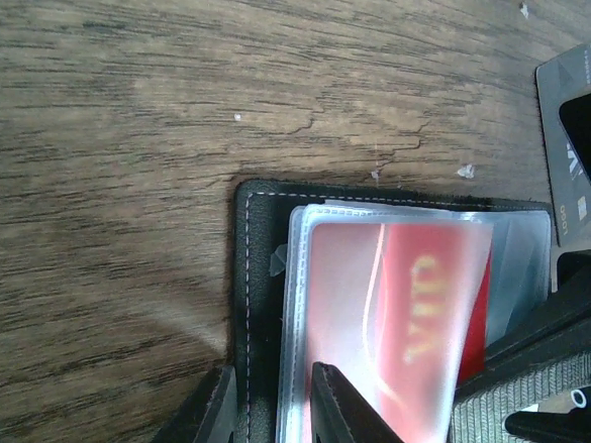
<question>Looking at the picture, would you say the card holder at column 264, row 202 is left or right of the dark grey VIP card at column 565, row 76?</question>
<answer>Left</answer>
<question>To reach the dark grey VIP card at column 565, row 76, which vertical direction in the picture must the card holder at column 264, row 202 travel?</question>
<answer>Up</answer>
<question>Camera-relative depth: does the dark grey VIP card at column 565, row 76 move closer or farther to get to the card holder at column 264, row 202?</question>
<answer>Closer</answer>
